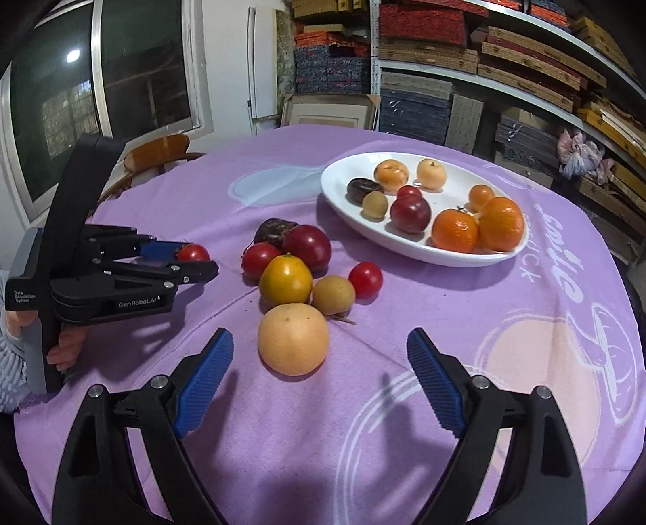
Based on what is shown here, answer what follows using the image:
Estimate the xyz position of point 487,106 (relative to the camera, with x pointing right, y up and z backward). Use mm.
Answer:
(913, 870, -898)

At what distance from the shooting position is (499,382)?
12.6cm

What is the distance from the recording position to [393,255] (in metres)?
0.22

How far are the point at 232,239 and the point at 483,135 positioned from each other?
1427mm

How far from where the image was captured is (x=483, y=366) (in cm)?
13.7

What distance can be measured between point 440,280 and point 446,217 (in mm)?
57

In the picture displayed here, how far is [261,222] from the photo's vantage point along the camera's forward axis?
261 mm

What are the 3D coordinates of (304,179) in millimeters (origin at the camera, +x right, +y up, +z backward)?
(-22, 132, -363)

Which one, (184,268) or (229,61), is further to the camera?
(229,61)

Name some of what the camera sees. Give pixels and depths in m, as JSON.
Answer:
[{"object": "pale round fruit", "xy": [292, 339], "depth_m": 0.132}]

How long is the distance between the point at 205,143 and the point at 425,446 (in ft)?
5.06

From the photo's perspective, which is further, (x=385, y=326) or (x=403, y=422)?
(x=385, y=326)

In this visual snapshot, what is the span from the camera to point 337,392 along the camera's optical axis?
135 millimetres

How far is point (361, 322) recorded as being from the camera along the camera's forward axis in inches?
6.82

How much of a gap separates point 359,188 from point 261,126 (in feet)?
4.92

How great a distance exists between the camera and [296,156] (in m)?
0.46

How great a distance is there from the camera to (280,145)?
0.53m
